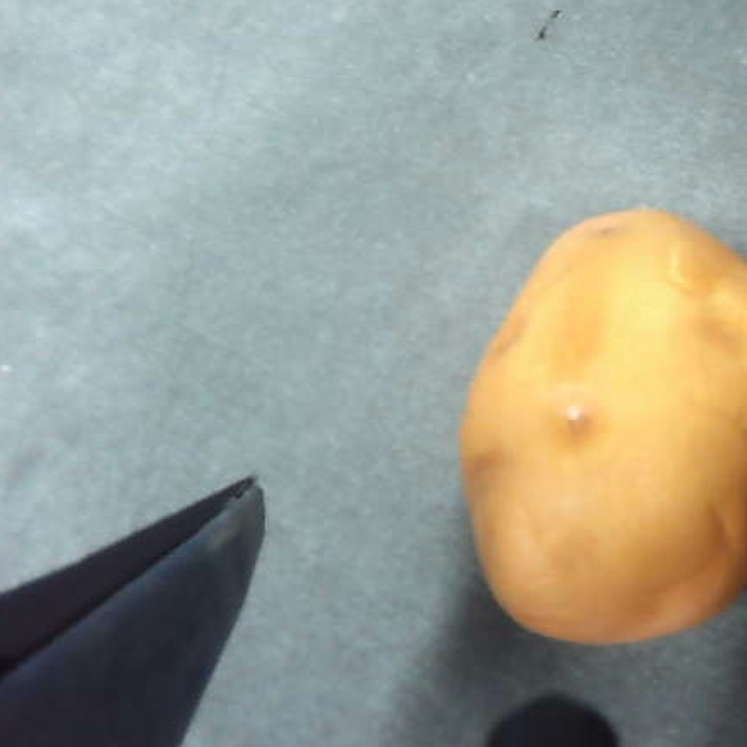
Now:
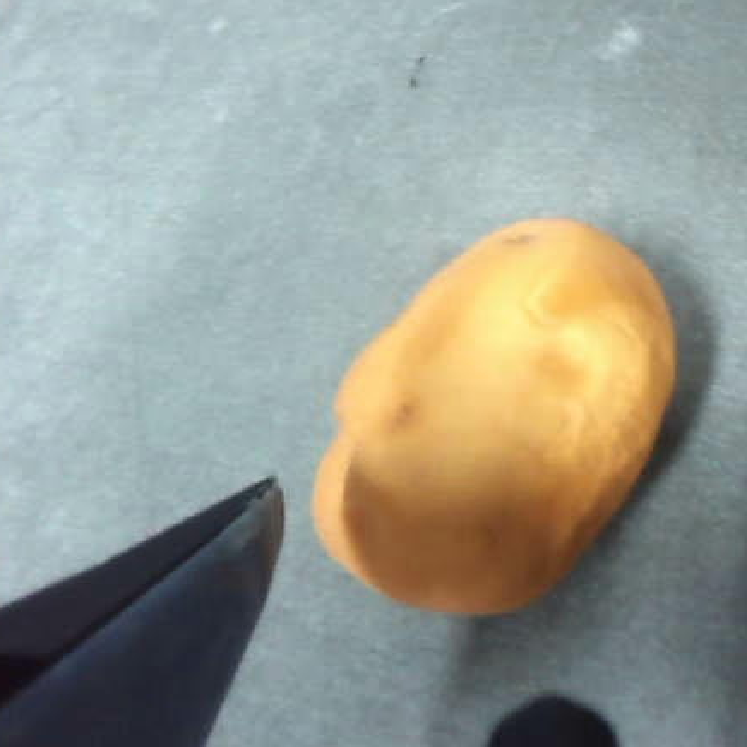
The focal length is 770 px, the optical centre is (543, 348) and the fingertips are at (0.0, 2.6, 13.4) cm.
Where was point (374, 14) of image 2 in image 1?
out of view
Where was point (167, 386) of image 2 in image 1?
[219, 272]
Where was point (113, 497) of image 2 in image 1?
[140, 368]
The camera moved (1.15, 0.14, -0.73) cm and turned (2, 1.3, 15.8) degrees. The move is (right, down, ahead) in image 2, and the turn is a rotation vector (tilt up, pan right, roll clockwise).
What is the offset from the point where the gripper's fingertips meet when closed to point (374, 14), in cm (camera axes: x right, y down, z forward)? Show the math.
Match in image 1: out of view, so can't triangulate
Estimated depth ≈ 29.1 cm
Right of the camera ≈ -6.3 cm
Down from the camera ≈ -12.5 cm
Offset = (right, down, depth) - fingertips = (-6.3, -12.5, 29.1) - (0.0, 2.6, 13.4) = (-6.3, -15.1, 15.7) cm
Would closing now pinch that exact spot? no
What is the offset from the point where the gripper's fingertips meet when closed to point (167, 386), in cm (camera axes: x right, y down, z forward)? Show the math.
Match in image 1: (219, 272)
Lens distortion: small
With the camera's turn undone = (219, 272) rotated by (-2, -1.3, -15.8) degrees = (194, 392)
Disparity in x = 194 - 167 = 27 px
Pixels from centre = 194 - 543 = -349 px
Depth = (focal length × move right - pixels from centre × move ahead) / disparity = (770 × 1.15 - (-349) × (-0.73)) / 27 = (885.5 - 254.77) / 27 = 630.73 / 27 = 23.4 cm
Right of the camera = (x - centre x) × depth / focal length = (167 - 543) × 23.4 / 770 = -11.4 cm
Down from the camera = (y - centre y) × depth / focal length = (386 - 348) × 23.4 / 770 = 1.2 cm
Offset = (right, down, depth) - fingertips = (-11.4, 1.2, 23.4) - (0.0, 2.6, 13.4) = (-11.4, -1.4, 10.0) cm
Would closing now pinch that exact spot? no
